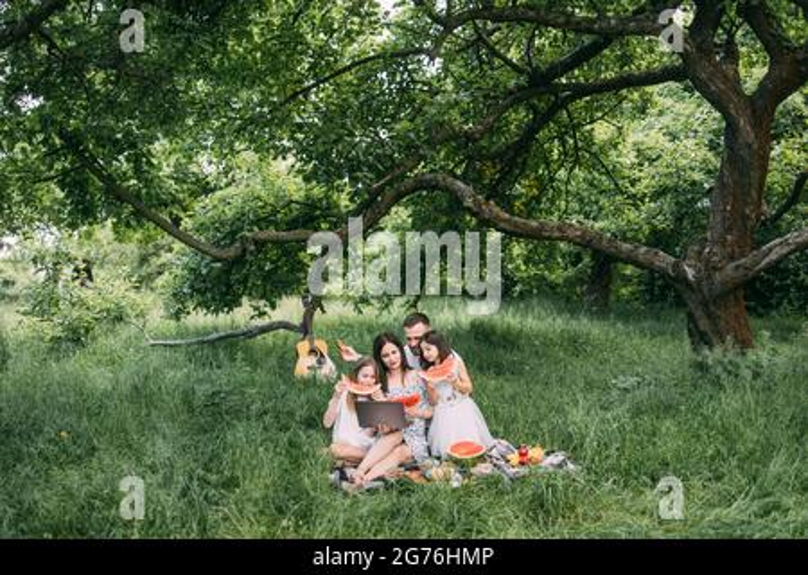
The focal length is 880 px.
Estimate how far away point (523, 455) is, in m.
6.078
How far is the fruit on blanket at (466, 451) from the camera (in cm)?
612.5
